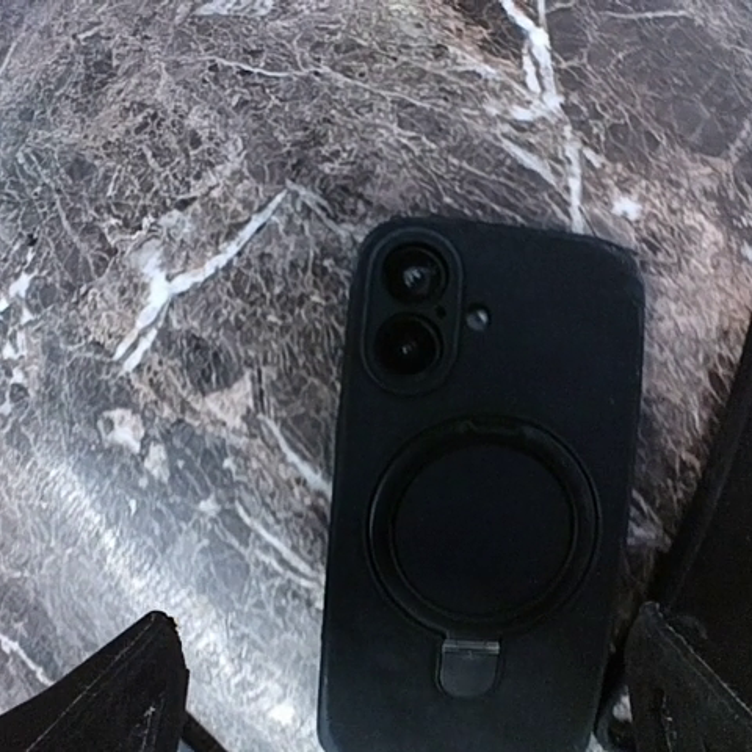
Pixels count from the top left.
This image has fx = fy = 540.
left-right and up-down from the gripper's centerline to the phone at x=417, y=339 (mm): 2 right / 40 up
forward reach from fingertips to the phone at x=417, y=339 (mm): 58
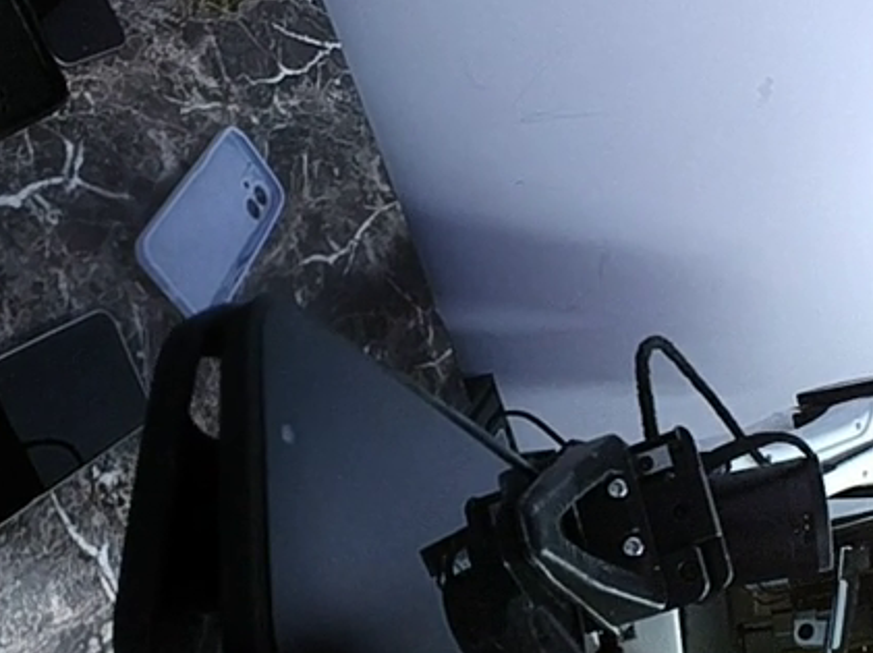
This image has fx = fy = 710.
left-right and up-down from the gripper's centerline to the case at x=169, y=455 (mm): 31 left / 19 up
forward reach from fingertips to the case at x=169, y=455 (mm): 20
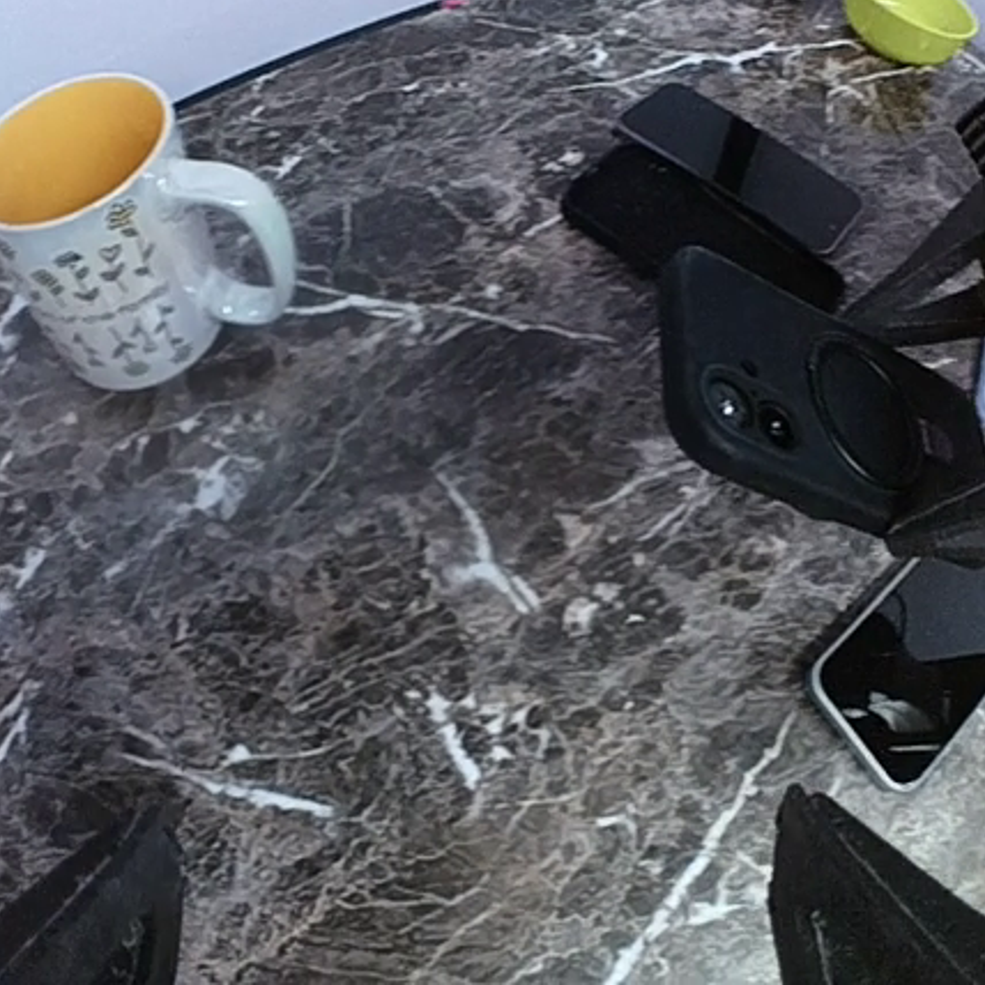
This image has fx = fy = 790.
left-right and up-down from the gripper's centerline to the matte slab at x=645, y=228 (mm): 91 right / 25 up
forward reach from fingertips to the matte slab at x=645, y=228 (mm): 340
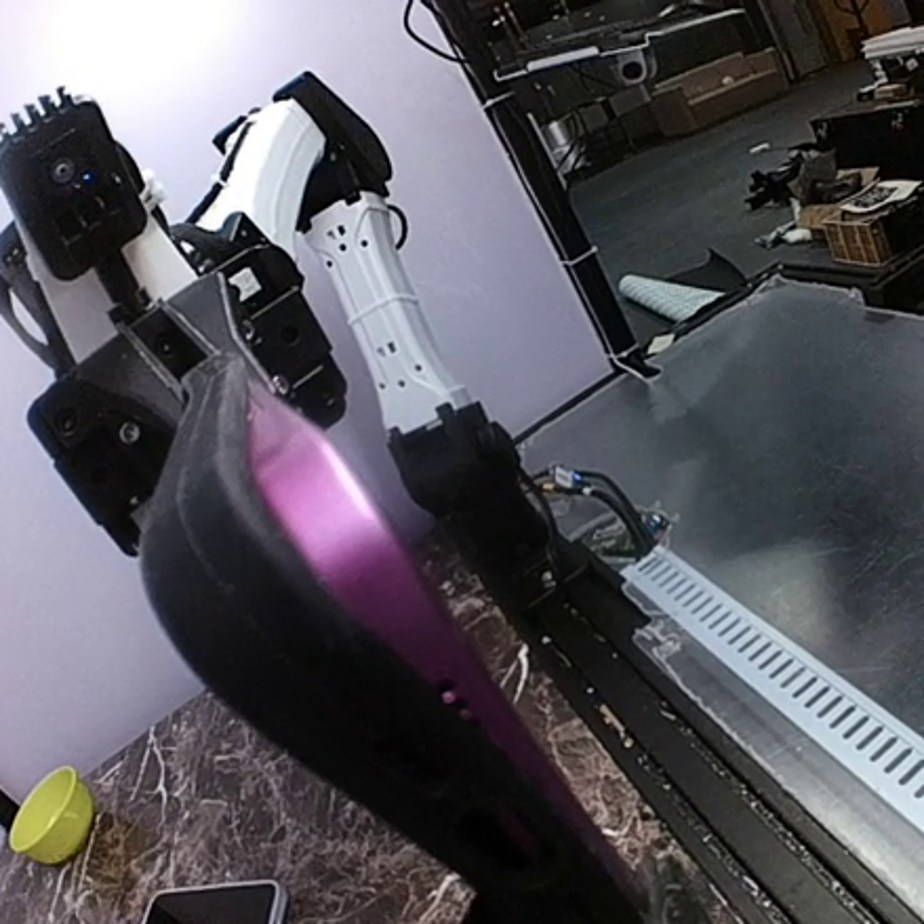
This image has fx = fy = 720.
left-right and up-down from the gripper's centerline to the case at x=272, y=634 (mm): 23 left / 59 up
